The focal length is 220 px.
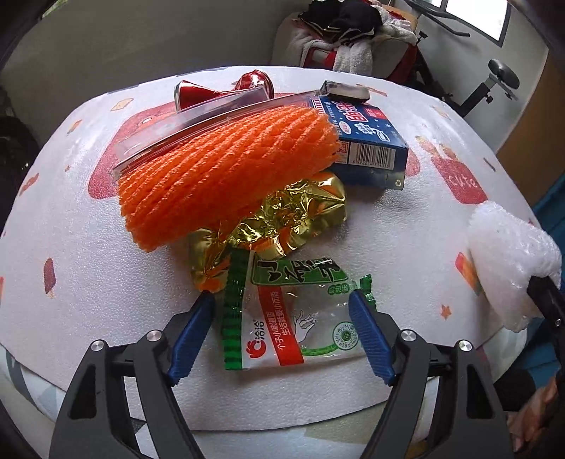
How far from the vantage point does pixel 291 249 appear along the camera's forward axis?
5.48 inches

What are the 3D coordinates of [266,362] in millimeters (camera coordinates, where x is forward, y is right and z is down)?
(101, -8, 68)

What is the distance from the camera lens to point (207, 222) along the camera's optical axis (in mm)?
95

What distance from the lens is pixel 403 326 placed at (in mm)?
119

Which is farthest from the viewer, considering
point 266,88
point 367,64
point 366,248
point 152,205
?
point 367,64

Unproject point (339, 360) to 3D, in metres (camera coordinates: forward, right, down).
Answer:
(0.108, 0.034, 0.073)

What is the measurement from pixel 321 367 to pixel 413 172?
0.208m

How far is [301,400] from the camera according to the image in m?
0.096

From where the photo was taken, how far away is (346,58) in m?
0.618

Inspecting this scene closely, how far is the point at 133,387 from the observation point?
0.086 m

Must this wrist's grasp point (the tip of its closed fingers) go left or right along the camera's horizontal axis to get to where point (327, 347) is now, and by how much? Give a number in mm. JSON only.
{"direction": "right", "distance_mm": 26}

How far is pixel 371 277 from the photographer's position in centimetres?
13.5

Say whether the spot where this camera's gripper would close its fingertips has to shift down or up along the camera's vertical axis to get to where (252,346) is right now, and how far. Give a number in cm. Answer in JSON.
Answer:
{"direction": "down", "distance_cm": 2.5}

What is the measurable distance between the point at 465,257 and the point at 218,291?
0.689 ft

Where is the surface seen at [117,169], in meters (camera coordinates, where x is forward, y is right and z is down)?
(0.082, -0.082, -0.033)

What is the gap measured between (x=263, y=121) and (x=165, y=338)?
0.106 m

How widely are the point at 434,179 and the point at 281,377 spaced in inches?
9.54

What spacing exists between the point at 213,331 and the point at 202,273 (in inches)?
1.36

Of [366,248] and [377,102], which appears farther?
[377,102]

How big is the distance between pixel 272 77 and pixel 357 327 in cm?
38.3

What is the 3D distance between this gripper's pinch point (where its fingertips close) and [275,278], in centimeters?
1.3

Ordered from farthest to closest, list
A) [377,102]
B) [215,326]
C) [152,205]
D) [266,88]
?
[377,102] → [266,88] → [215,326] → [152,205]

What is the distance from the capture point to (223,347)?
4.07 inches

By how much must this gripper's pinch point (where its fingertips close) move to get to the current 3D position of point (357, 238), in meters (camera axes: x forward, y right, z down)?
(0.019, 0.055, -0.032)

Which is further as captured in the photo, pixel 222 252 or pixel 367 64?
pixel 367 64

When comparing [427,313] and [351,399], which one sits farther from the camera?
[427,313]

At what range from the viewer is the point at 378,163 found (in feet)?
0.506
